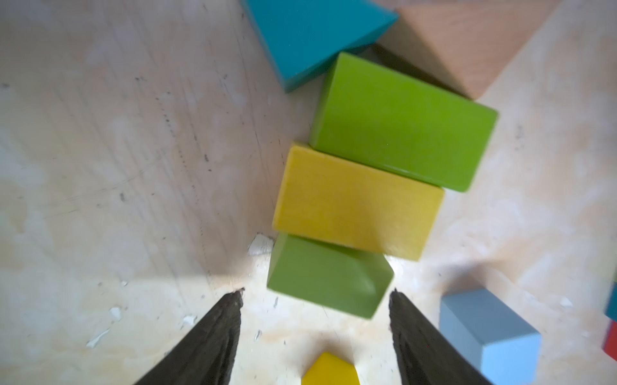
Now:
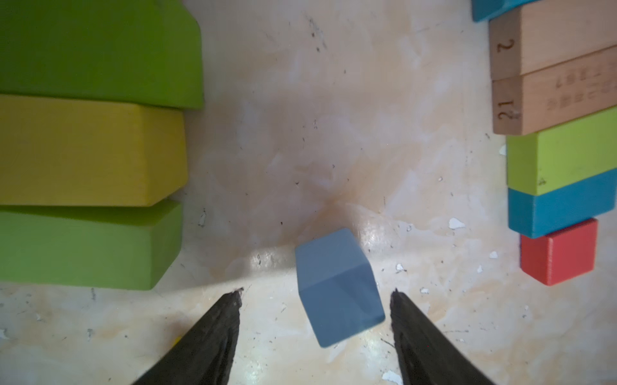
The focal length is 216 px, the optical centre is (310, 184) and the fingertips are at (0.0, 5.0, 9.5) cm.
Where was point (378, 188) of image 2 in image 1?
[520, 262]
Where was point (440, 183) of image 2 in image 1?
[566, 268]
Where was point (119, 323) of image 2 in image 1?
[284, 330]
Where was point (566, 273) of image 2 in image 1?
out of view
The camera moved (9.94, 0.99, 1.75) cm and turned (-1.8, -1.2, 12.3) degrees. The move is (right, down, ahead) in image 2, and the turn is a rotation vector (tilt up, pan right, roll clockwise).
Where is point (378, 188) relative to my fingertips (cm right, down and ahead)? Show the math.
Same point in image 1: (520, 262)
Lens distortion: small
With the camera's turn undone = (520, 262) rotated by (1.8, 1.2, -12.3) degrees = (539, 209)
Shift in x = 539 - 378 = 161 px
Pixels from centre = 539 - 310 = 229 px
Depth = (focal length * move right - pixels from centre * move ahead) / shift = (216 * 9.94 - 229 * 1.75) / 161 = (2147.04 - 400.75) / 161 = 1746.29 / 161 = 10.8 cm
Right of the camera = (x - centre x) * depth / focal length = (378 - 310) * 10.8 / 216 = 3.4 cm
Down from the camera = (y - centre y) * depth / focal length = (188 - 184) * 10.8 / 216 = 0.2 cm
From the fingertips = (right, down, depth) - fingertips = (3.4, 0.2, 10.8) - (0.0, 5.0, 9.5) = (3.4, -4.8, 1.3) cm
Between the fingers? no
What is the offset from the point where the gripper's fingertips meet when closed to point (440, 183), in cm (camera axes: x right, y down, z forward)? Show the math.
Same point in image 1: (566, 268)
Lens distortion: small
With the camera's turn undone = (566, 268) rotated by (1.8, 1.2, -12.3) degrees = (587, 205)
Shift in x = 587 - 440 = 147 px
Pixels from centre = 587 - 310 = 277 px
Depth = (focal length * move right - pixels from centre * move ahead) / shift = (216 * 9.94 - 277 * 1.75) / 147 = (2147.04 - 484.75) / 147 = 1662.29 / 147 = 11.3 cm
Right of the camera = (x - centre x) * depth / focal length = (440 - 310) * 11.3 / 216 = 6.8 cm
Down from the camera = (y - centre y) * depth / focal length = (183 - 184) * 11.3 / 216 = -0.1 cm
From the fingertips = (right, down, depth) - fingertips = (6.8, -0.1, 11.3) - (0.0, 5.0, 9.5) = (6.8, -5.1, 1.8) cm
Between the fingers? no
